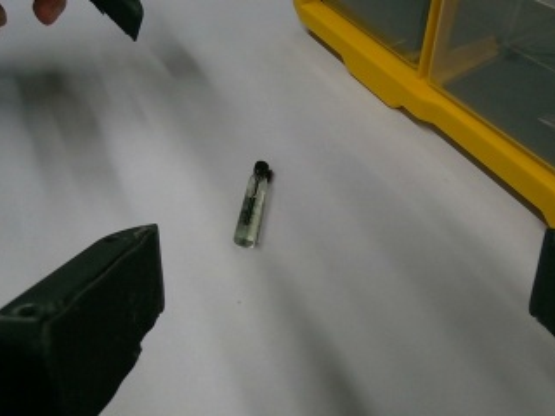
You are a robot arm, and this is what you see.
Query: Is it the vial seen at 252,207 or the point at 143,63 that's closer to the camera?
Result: That's the vial seen at 252,207.
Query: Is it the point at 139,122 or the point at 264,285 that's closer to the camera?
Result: That's the point at 264,285.
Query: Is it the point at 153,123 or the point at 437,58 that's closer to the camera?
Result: That's the point at 437,58.
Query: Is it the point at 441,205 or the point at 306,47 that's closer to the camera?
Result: That's the point at 441,205.
